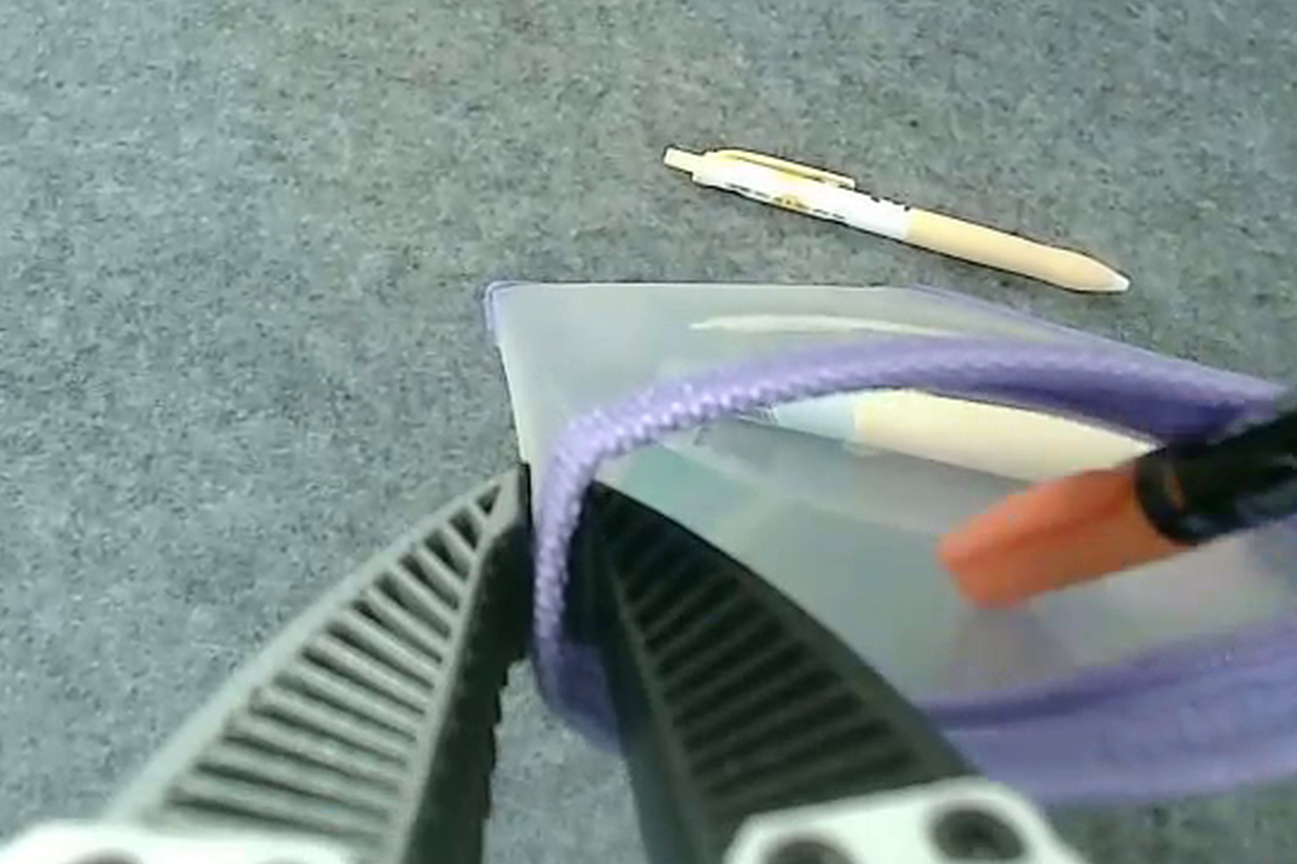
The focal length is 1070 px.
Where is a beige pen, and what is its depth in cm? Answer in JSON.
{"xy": [888, 217], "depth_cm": 32.5}
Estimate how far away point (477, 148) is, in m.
0.333
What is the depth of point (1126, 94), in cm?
35.9
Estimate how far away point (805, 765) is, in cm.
8.4
